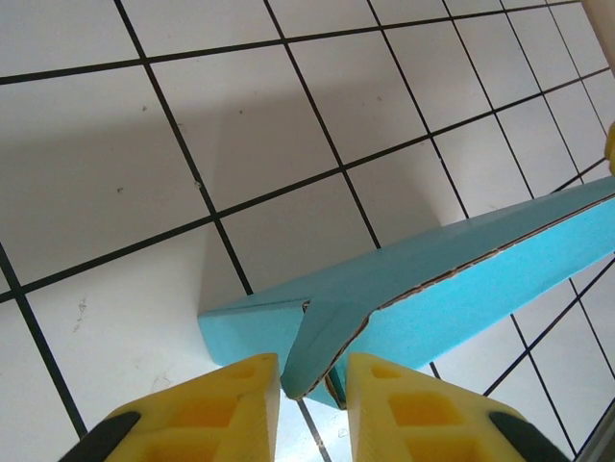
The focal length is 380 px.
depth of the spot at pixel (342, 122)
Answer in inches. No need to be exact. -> About 11in.
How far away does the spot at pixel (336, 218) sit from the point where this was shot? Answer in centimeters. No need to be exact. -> Depth: 26cm.
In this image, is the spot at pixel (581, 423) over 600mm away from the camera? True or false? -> false
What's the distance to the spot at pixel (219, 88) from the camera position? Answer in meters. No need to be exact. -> The depth is 0.24m.
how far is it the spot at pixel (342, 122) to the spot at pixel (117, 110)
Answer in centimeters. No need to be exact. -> About 15cm apart.
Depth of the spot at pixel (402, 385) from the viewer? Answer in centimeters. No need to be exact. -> The depth is 7cm.
